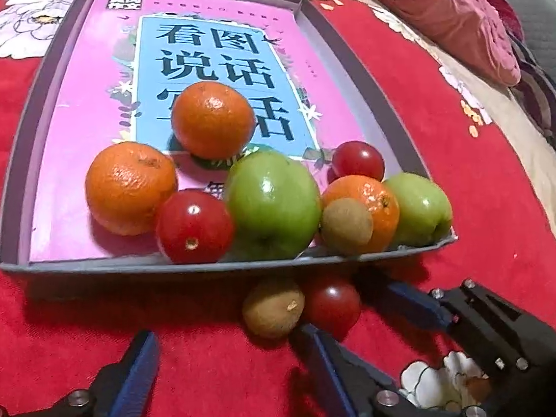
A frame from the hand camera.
What's the range from the camera to the kiwi?
Approx. 127 mm.
Before I do anything, I need to know how wide the kiwi is.
Approx. 24 mm.
